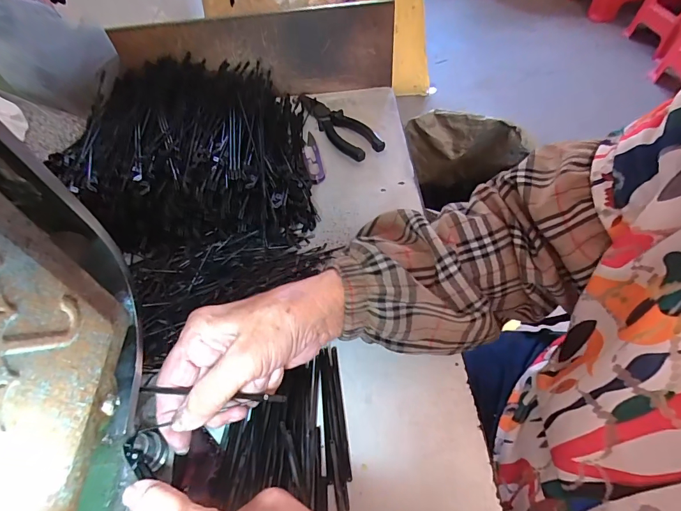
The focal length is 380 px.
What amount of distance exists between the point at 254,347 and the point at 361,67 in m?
0.474

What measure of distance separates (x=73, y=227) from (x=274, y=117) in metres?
0.361

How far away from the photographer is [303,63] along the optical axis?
550 mm

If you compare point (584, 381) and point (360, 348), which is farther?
point (360, 348)

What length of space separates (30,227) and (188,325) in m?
0.127

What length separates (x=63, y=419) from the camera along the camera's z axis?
0.137m

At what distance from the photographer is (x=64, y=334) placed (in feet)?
0.463

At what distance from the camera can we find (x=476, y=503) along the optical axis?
0.256 meters

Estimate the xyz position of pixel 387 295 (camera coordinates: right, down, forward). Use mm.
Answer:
(32, 27, 261)

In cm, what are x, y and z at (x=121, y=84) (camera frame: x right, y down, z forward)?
(-30.4, -23.7, 53.1)

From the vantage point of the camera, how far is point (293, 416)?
0.289 meters

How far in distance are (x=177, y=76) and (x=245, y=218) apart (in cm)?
25.9

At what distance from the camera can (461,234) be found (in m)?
0.289

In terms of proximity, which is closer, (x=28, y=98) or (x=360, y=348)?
(x=360, y=348)

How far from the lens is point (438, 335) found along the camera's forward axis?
0.933 feet

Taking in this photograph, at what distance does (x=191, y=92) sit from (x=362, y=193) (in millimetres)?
265

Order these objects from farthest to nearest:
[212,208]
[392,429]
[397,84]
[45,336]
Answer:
[397,84] > [212,208] > [392,429] > [45,336]

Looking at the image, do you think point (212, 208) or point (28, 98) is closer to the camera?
point (212, 208)

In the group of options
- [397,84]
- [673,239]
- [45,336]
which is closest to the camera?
[45,336]

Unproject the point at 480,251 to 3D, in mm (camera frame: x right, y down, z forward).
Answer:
(104, -3, 284)

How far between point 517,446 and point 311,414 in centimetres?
18.3

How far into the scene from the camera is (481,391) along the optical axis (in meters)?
0.410

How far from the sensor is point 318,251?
389 mm
